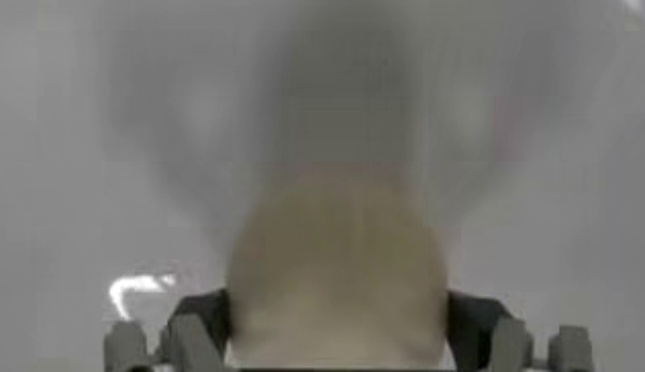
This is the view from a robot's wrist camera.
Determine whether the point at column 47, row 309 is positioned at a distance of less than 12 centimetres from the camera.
Nope
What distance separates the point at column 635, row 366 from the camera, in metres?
0.277 metres
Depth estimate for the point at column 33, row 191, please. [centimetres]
24.5 centimetres
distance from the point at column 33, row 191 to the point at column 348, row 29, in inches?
5.2 inches
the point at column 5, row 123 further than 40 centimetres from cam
Nope
